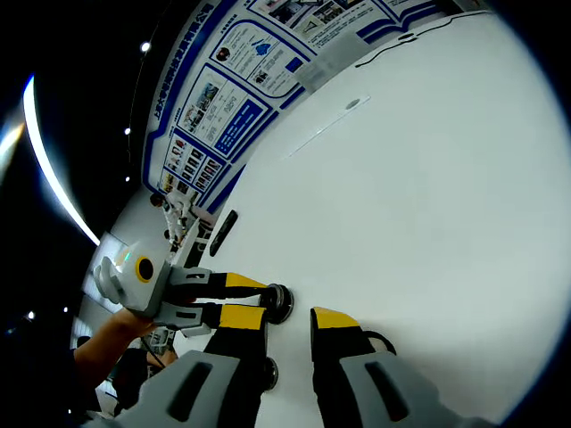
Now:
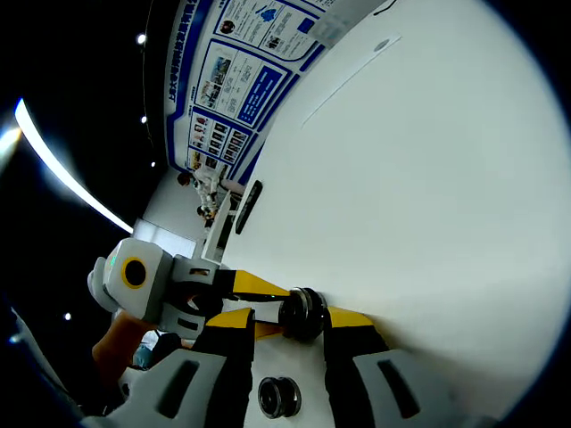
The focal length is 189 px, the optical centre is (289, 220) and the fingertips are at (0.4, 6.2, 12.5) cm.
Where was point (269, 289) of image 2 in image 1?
[253, 284]
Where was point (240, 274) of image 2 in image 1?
[230, 275]
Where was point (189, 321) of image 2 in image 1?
[187, 312]
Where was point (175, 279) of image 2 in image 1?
[173, 283]
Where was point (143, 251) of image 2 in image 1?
[152, 252]
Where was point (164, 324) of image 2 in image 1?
[162, 318]
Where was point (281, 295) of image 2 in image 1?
[261, 287]
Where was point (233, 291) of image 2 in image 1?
[225, 286]
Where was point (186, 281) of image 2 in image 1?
[184, 283]
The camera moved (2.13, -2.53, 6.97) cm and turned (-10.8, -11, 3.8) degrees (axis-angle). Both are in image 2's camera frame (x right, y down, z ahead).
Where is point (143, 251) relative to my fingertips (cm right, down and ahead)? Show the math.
In image 1: (152, 252)
Lens distortion: too large to triangulate
Depth ≈ 13.6 cm
Right of the camera ≈ -13.6 cm
Down from the camera ≈ 2.8 cm
From the fingertips = (right, down, depth) - fingertips = (-13.6, 2.8, 13.6) - (0.4, 6.2, 12.5) = (-14.0, -3.4, 1.1) cm
Between the fingers? no
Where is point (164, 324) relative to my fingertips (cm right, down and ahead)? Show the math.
In image 1: (162, 318)
Lens distortion: too large to triangulate
Depth ≈ 13.2 cm
Right of the camera ≈ -12.0 cm
Down from the camera ≈ 9.9 cm
From the fingertips = (right, down, depth) - fingertips = (-12.0, 9.9, 13.2) - (0.4, 6.2, 12.5) = (-12.4, 3.7, 0.7) cm
Between the fingers? no
